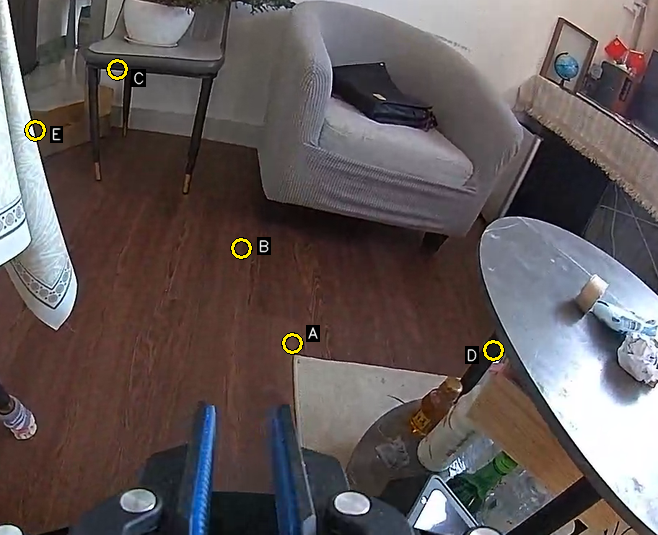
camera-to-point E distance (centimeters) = 133.2
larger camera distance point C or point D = point C
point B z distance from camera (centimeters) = 119.4
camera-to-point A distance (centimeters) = 97.6
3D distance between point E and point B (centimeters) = 96.4
